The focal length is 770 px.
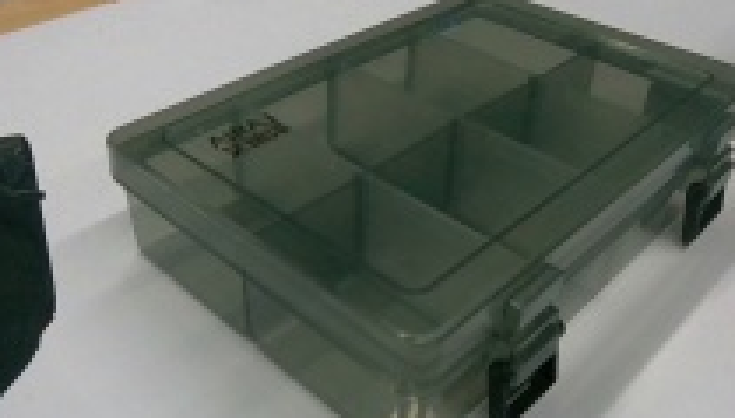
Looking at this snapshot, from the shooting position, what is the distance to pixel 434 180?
0.270 meters

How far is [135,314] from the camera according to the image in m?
0.241

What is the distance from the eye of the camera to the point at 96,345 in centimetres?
22.9

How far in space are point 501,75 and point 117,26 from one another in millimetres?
233

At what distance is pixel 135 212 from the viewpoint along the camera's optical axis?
0.823ft

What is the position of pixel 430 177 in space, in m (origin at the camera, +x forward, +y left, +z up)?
(0.268, -0.022, 0.011)

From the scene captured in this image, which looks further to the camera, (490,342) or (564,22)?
(564,22)

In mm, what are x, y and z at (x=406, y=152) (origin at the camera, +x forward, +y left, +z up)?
(251, -13, 19)

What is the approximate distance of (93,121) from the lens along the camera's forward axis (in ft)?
1.108

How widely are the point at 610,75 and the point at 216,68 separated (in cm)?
19.1

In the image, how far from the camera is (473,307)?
17.9 centimetres

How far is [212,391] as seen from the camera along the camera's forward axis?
217 millimetres

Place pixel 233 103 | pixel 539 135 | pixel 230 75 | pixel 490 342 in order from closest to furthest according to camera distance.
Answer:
pixel 490 342, pixel 233 103, pixel 539 135, pixel 230 75

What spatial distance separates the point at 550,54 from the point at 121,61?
0.213m

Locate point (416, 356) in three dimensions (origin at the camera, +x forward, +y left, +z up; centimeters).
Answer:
(17.1, -1.1, -3.3)

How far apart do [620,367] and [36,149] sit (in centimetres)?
24.3

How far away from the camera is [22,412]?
0.685 feet

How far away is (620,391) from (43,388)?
16.5 centimetres

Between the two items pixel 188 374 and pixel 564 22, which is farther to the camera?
pixel 564 22

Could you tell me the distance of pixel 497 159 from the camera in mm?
258

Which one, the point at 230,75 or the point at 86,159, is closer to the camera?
the point at 86,159

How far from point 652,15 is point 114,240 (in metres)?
0.357

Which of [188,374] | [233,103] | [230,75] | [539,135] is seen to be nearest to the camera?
[188,374]
